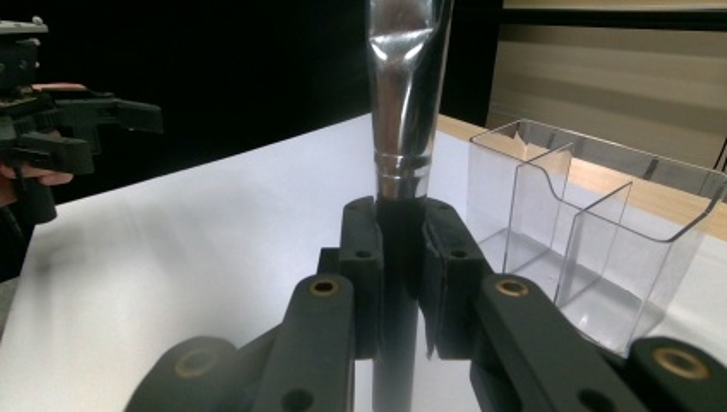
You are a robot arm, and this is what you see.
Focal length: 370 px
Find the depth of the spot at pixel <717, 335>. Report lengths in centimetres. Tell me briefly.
Somewhere near 22.0 centimeters.
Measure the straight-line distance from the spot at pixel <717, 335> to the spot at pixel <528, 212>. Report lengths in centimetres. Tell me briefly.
Looks like 13.0 centimeters.
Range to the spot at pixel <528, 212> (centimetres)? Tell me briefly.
That's 23.0 centimeters.
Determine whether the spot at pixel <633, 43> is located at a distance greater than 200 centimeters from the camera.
No
